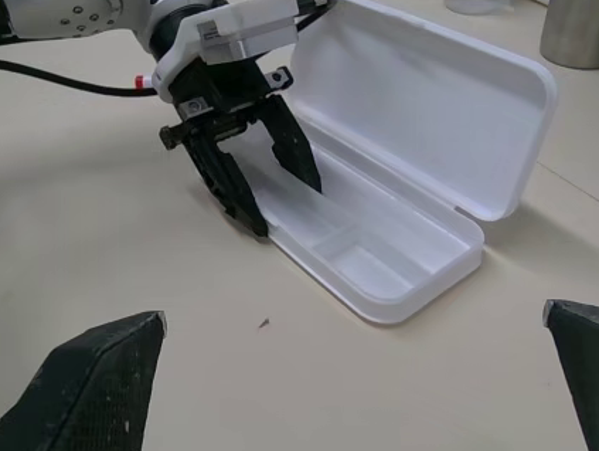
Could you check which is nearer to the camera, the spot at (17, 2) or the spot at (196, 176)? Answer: The spot at (17, 2)
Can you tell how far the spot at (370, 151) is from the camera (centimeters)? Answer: 36.5 cm
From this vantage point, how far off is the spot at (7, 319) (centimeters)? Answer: 29.9 cm
